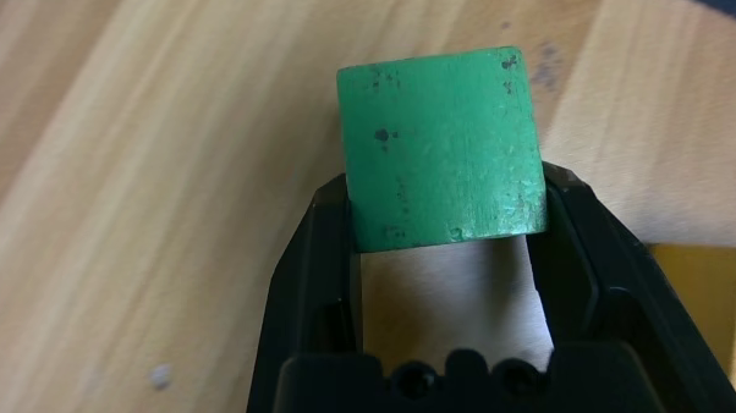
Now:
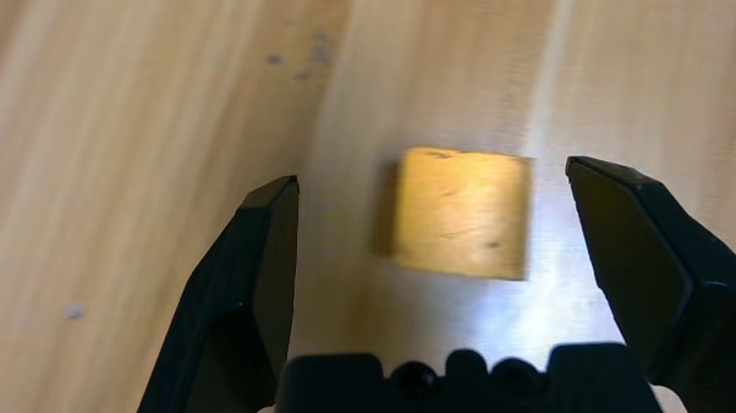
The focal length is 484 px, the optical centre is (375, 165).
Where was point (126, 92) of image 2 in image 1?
[270, 83]
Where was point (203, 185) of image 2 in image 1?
hidden
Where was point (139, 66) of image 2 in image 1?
[293, 51]
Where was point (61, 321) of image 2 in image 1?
[141, 388]
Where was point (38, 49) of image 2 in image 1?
[160, 7]
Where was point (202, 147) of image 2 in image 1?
hidden
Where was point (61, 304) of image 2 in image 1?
[144, 363]
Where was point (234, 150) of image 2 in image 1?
hidden
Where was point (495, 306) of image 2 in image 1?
out of view
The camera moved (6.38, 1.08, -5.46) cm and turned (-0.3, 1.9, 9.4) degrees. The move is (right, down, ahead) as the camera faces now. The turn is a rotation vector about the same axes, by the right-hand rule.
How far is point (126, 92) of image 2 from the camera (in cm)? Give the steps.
In image 1: (270, 83)
Lens distortion: small
Corrected for the turn = (270, 83) rotated by (0.3, -1.9, -9.4) degrees = (241, 99)
Shift in x = 241 − 126 = 115 px
Pixels from centre = 241 − 375 = -134 px
Depth = (focal length × move right − pixels from centre × move ahead) / shift = (484 × 6.38 − (-134) × (-5.46)) / 115 = (3087.92 − 731.64) / 115 = 2356.28 / 115 = 20.5 cm
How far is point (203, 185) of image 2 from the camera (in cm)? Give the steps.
In image 1: hidden, so can't triangulate
Estimated depth ≈ 19.3 cm
